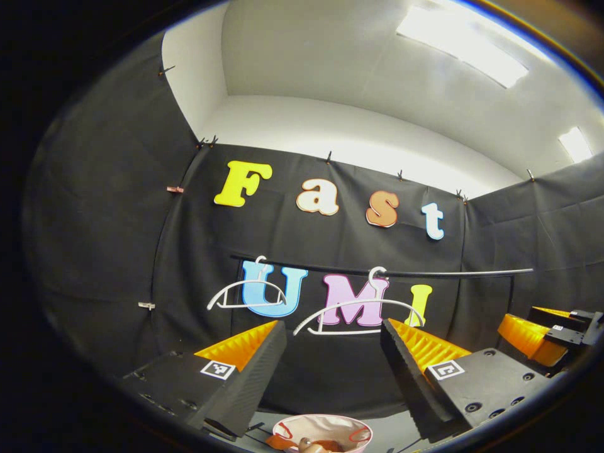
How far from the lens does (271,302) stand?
89.4cm

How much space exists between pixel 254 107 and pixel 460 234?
2696 mm

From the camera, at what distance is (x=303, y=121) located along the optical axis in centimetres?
197.9

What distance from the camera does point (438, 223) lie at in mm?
1027

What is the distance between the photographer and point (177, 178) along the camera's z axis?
105.8cm

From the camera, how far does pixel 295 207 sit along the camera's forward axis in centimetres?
106.8

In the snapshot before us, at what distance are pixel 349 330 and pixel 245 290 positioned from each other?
55.4 cm

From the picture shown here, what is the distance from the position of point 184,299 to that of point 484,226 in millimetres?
1780

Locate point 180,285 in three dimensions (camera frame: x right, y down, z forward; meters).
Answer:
(-0.666, 0.343, 0.893)

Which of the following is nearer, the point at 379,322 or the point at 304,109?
the point at 379,322

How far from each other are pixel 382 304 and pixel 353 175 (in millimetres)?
868

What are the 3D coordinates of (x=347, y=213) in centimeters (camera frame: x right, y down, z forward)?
(24.6, -8.0, 106.7)

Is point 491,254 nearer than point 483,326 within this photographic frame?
No

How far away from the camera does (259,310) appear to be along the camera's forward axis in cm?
87.3

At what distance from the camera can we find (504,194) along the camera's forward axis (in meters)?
0.71

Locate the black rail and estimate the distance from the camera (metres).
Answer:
(447, 275), 0.352 metres

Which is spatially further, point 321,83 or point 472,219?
point 321,83

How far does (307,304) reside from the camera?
889mm
